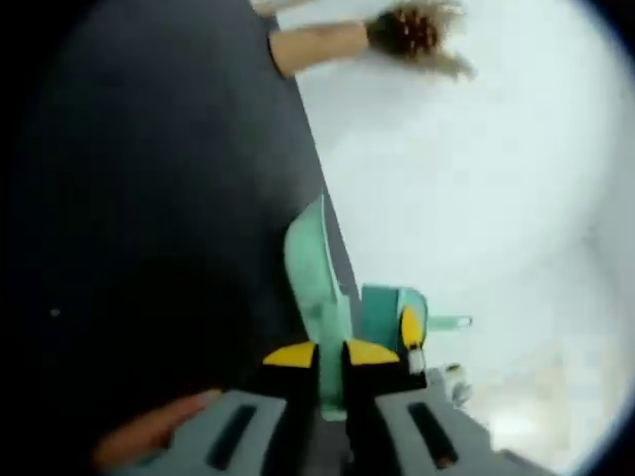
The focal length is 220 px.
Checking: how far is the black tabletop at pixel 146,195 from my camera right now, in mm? 66 mm or so.
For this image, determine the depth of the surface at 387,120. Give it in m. Looks like 0.415 m.
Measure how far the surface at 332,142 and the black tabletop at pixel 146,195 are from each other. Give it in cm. roughly 46.0 cm
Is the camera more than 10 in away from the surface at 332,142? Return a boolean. true
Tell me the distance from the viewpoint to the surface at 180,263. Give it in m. Approximately 0.083 m.
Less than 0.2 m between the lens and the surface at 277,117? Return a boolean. false
